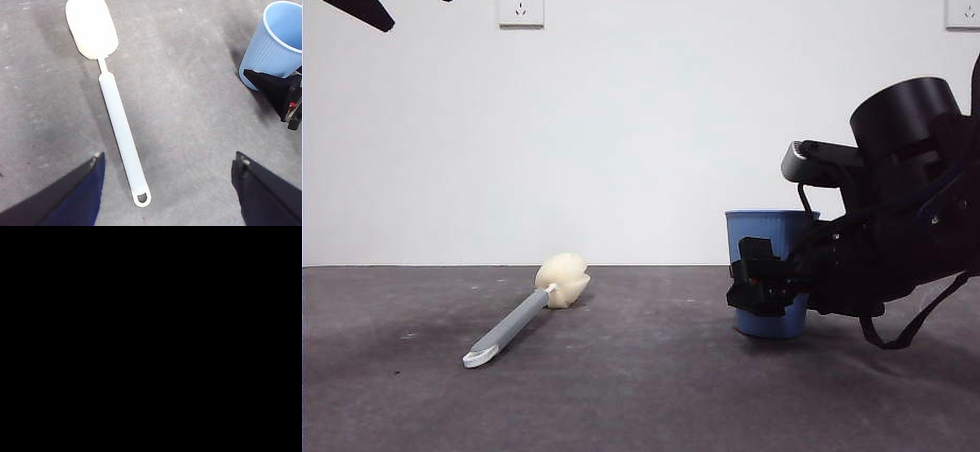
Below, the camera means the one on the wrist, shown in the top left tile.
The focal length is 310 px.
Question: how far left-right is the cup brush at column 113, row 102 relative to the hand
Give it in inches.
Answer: left by 3

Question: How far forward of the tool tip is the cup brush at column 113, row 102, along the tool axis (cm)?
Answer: 24

